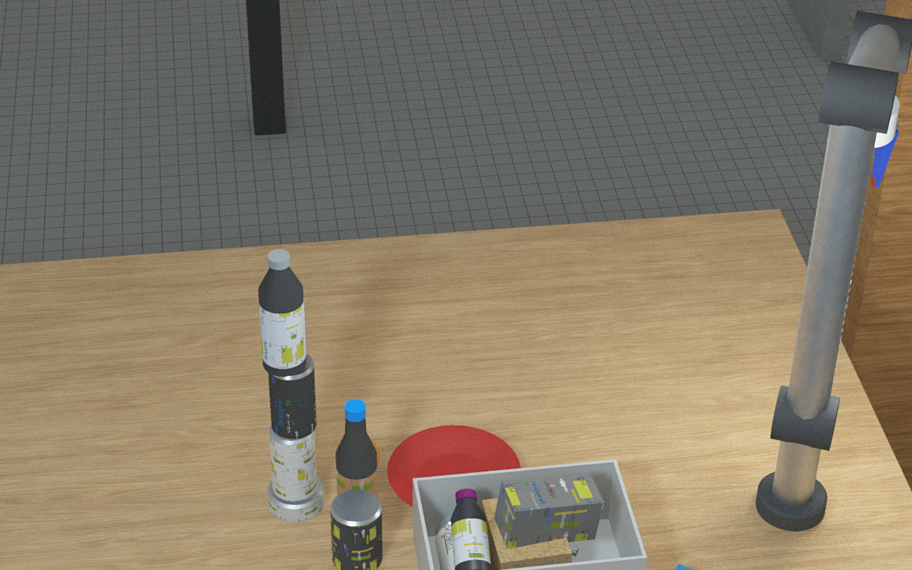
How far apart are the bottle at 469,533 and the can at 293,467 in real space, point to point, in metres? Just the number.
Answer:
0.30
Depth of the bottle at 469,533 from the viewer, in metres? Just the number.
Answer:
2.66
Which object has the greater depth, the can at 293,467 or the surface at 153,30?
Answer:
surface at 153,30
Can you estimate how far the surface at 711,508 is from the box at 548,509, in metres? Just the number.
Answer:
0.35
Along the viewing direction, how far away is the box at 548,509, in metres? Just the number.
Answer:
2.66
